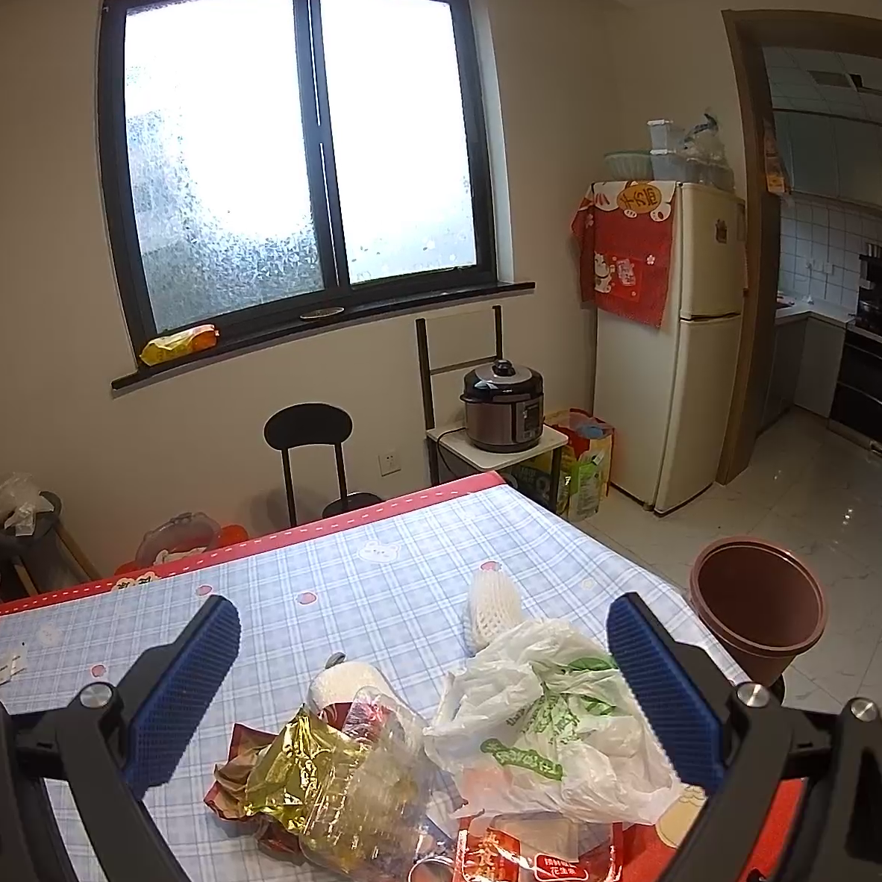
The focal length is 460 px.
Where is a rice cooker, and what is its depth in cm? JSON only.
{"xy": [503, 409], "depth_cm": 146.0}
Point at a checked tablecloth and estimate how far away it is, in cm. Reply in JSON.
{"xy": [349, 560], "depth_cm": 70.5}
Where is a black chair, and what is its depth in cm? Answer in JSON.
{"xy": [308, 427], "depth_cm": 120.9}
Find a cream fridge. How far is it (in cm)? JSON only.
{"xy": [671, 344], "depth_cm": 149.8}
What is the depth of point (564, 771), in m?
0.296
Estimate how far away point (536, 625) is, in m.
0.420
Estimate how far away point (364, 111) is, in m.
1.276
